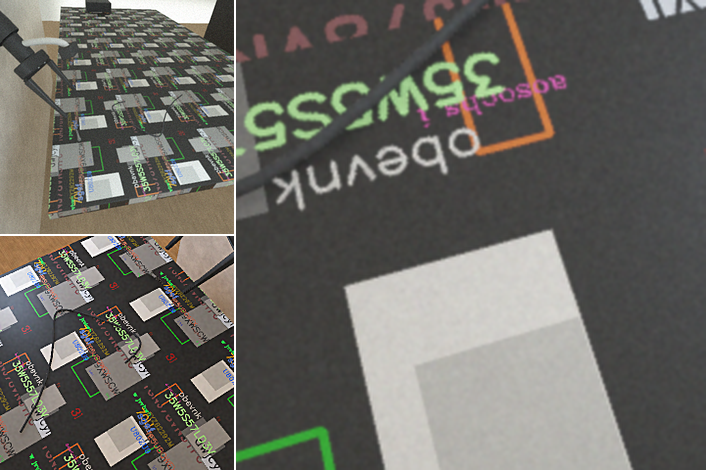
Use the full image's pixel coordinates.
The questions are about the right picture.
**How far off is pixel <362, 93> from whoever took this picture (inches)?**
Measured from the camera, pixel <362, 93> is 9.7 inches away.

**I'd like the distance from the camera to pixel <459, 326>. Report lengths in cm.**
Pixel <459, 326> is at a depth of 21.7 centimetres.

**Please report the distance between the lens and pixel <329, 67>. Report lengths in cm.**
The depth of pixel <329, 67> is 25.0 centimetres.

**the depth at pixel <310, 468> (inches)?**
Along the camera's viewing axis, pixel <310, 468> is 8.1 inches out.

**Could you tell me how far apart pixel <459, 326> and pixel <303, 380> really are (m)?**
Straight-line distance, pixel <459, 326> to pixel <303, 380>: 0.040 metres.

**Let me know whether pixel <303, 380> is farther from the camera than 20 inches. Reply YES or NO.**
NO.

